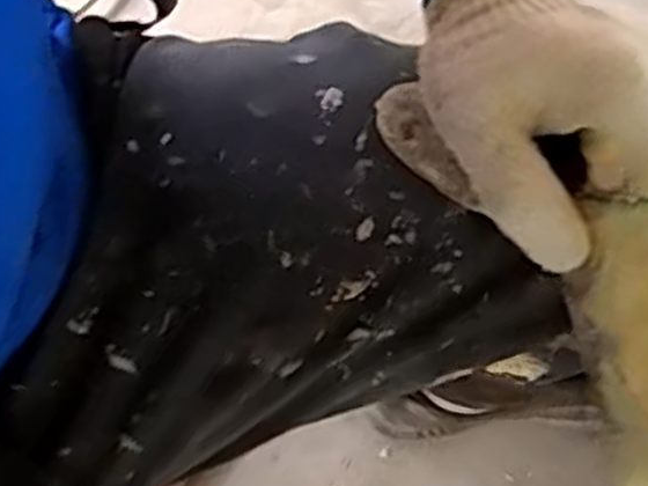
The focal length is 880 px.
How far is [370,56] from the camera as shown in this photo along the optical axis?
0.399 m

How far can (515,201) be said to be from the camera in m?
0.281

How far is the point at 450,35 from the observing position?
0.307m

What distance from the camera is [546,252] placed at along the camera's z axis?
28.6 centimetres

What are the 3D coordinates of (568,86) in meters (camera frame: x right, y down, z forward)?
(0.081, -0.051, 0.278)

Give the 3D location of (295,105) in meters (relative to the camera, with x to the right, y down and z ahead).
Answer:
(-0.010, -0.061, 0.394)

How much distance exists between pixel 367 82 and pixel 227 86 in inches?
2.97

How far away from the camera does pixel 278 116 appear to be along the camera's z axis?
15.63 inches

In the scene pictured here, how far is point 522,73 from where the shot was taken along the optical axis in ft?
0.932

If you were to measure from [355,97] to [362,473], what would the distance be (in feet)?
1.590

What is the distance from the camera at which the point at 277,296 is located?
0.388 meters

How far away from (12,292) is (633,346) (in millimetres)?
219

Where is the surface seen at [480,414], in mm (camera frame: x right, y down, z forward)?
(128, 134, 702)

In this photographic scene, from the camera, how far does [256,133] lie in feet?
1.313

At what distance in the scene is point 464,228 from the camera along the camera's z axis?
1.159 ft

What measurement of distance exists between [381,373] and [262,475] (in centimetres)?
43.1
